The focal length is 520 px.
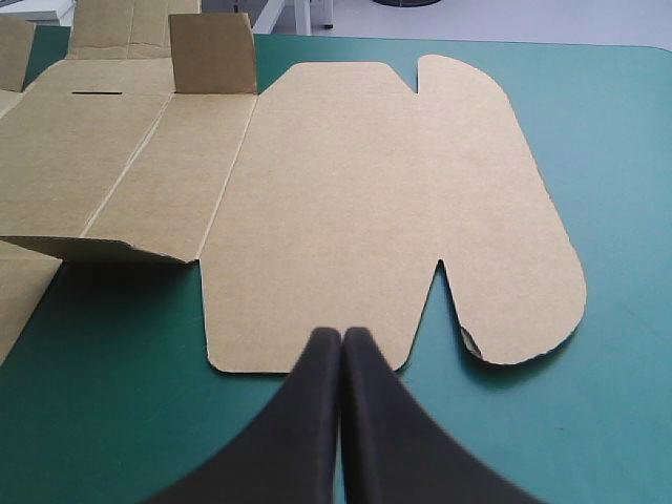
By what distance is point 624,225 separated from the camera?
15.95 inches

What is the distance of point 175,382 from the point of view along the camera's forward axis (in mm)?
302

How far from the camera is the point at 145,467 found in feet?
0.87

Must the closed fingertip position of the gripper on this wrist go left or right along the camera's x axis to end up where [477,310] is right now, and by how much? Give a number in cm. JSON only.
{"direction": "right", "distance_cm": 9.1}

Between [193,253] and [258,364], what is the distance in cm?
11.0

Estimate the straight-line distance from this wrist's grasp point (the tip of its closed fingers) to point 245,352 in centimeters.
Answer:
20.5

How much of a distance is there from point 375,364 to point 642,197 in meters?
0.42

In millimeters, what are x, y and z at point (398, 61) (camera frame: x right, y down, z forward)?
(78, -204, 639)

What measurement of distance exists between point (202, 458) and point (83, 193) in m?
0.26

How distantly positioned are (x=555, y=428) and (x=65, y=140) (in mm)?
468

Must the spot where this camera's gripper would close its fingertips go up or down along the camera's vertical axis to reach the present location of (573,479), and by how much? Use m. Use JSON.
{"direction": "down", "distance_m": 0.093}

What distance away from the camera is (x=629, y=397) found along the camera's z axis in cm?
29.4

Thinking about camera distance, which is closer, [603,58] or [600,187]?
[600,187]

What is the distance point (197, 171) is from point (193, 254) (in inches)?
4.18

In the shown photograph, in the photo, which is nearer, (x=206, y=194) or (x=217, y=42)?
(x=206, y=194)

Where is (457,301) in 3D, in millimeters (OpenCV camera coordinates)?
(81, 49, 343)

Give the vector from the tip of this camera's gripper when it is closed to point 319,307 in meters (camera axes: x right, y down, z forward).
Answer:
(-0.011, 0.020, 0.219)

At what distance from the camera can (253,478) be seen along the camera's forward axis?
6.4 cm

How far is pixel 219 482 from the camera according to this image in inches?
2.46

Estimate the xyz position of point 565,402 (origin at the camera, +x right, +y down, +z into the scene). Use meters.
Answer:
(0.129, 0.098, 0.292)

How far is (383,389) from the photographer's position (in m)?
0.09

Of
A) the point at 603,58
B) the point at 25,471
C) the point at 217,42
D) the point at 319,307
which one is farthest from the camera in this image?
the point at 603,58

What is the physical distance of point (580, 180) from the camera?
1.480 ft

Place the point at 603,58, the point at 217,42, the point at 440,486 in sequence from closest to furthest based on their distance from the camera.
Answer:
1. the point at 440,486
2. the point at 217,42
3. the point at 603,58

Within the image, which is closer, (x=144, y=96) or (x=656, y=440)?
(x=656, y=440)

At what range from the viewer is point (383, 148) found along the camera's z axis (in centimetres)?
49.0

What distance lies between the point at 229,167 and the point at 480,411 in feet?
0.96
